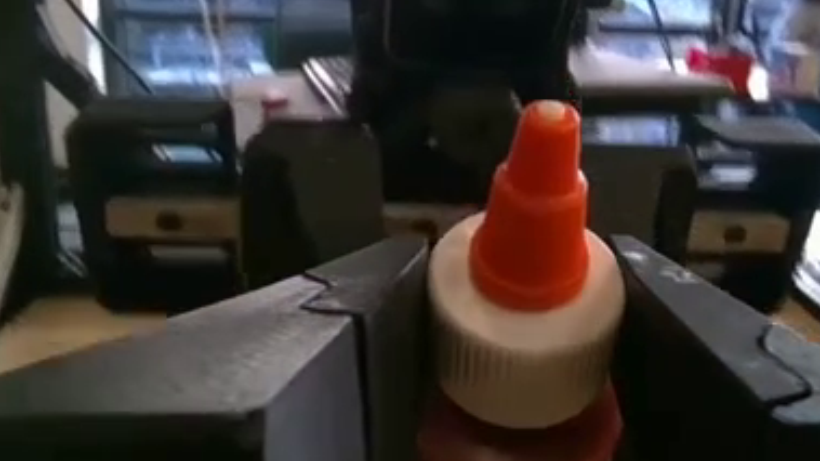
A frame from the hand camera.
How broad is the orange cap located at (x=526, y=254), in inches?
0.5 inches

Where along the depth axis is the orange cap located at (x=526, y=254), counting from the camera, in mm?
84 millimetres

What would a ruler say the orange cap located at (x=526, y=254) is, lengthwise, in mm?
25 millimetres

